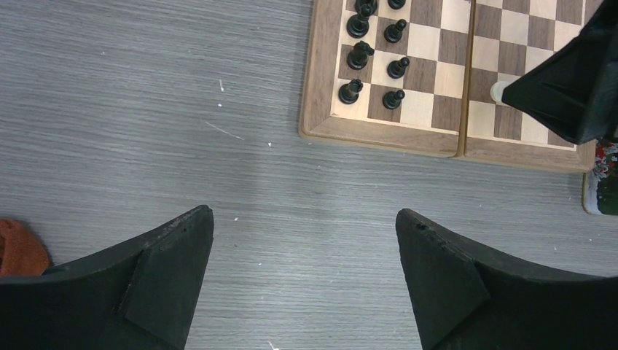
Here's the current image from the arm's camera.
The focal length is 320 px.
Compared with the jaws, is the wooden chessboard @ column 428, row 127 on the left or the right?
Right
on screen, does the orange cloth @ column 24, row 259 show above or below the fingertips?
Below
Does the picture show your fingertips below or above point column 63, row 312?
Above
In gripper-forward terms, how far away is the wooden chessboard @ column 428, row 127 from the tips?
13.2 cm
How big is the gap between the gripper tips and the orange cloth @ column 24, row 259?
23.4 cm
